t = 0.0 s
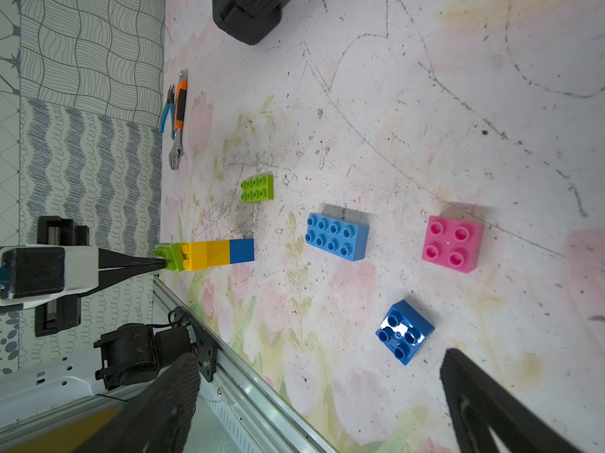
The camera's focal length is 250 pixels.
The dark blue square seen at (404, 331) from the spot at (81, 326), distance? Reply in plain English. ~32.1 inches
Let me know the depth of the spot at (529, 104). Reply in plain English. 6.0 inches.
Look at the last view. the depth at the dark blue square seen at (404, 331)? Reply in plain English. The camera is 7.7 inches from the dark blue square seen at (404, 331).
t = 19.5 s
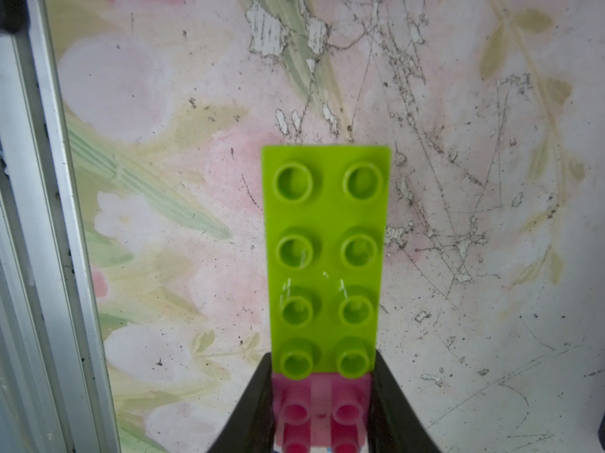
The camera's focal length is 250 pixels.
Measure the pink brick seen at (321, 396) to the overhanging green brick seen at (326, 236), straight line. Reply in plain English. Roughly 1.9 inches in a straight line.
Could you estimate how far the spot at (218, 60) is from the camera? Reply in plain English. 6.2 inches or so.
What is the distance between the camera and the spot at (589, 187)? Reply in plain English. It's roughly 7.0 inches from the lens.
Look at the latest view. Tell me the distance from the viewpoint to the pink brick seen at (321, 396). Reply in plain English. I'd estimate 3.1 inches.
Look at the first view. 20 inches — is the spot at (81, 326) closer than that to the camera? Nope.
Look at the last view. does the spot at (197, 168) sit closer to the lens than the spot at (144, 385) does Yep.
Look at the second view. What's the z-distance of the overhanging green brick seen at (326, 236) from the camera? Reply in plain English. Depth: 2.6 inches.
